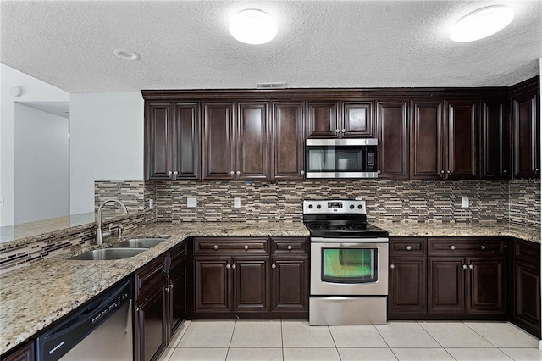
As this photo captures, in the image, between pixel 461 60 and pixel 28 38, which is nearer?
pixel 28 38

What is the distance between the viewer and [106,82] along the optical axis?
115 inches

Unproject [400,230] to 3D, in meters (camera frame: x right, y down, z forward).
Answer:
(1.32, 0.50, 2.96)

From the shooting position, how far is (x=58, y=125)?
4938 millimetres

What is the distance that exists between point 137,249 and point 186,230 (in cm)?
69

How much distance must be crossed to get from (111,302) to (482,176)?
353 cm

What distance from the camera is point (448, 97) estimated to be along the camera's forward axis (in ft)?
10.1

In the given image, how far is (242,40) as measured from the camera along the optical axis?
1.84 m

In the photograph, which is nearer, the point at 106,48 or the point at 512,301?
the point at 106,48

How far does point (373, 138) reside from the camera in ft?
10.2

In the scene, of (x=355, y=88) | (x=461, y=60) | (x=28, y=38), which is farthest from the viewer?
(x=355, y=88)

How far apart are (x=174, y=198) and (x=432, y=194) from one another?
10.1 ft

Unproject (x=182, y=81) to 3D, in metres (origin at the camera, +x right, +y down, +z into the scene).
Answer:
(-0.88, -0.98, 2.89)

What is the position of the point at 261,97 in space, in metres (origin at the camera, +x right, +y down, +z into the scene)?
(-0.11, -0.89, 3.14)

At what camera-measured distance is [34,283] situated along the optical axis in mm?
1484

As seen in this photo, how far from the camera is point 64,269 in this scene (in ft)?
5.57

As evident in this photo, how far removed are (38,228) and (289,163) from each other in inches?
87.1

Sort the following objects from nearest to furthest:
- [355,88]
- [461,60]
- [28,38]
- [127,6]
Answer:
[127,6], [28,38], [461,60], [355,88]

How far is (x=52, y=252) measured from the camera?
77.3 inches

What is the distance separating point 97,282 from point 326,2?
1915 mm

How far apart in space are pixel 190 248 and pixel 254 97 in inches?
67.5

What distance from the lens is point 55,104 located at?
4273mm

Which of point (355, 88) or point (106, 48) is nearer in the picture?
point (106, 48)
